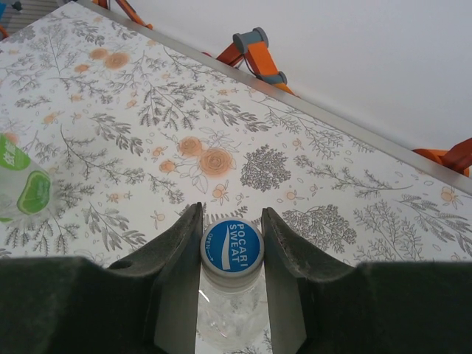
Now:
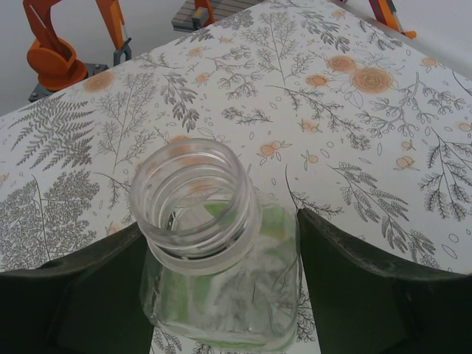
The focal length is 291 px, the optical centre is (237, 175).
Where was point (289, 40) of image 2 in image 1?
[63, 43]
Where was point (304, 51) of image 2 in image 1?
[73, 50]
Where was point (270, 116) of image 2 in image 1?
[50, 98]
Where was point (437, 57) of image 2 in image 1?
[161, 38]
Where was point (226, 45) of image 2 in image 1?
[14, 56]
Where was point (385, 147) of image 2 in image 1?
[121, 98]
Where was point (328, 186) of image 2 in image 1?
[86, 128]
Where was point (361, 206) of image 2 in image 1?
[105, 133]
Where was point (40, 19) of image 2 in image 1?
out of view
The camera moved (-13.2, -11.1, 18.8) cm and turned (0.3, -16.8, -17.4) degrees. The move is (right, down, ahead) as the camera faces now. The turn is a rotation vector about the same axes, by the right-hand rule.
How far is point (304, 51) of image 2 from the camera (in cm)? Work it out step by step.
Same point in image 1: (73, 50)
Lens distortion: small
With the camera's turn undone = (73, 50) rotated by (-0.3, 16.8, 17.4) degrees = (210, 36)
Shift in x = 210 - 304 = -94 px
Pixels from centre = 210 - 237 = -27 px
Depth = (focal length * move right - pixels from centre * move ahead) / shift = (291 * (-13.2) - (-27) * 18.8) / (-94) = (-3841.2 - (-507.6)) / (-94) = -3333.6 / (-94) = 35.5 cm
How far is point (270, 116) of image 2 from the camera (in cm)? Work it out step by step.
Same point in image 1: (50, 98)
Lens distortion: small
With the camera's turn undone = (50, 98) rotated by (-0.3, 16.8, 17.4) degrees = (179, 74)
Shift in x = 179 - 270 = -91 px
Pixels from centre = 179 - 237 = -58 px
Depth = (focal length * move right - pixels from centre * move ahead) / shift = (291 * (-13.2) - (-58) * 18.8) / (-91) = (-3841.2 - (-1090.4)) / (-91) = -2750.8 / (-91) = 30.2 cm
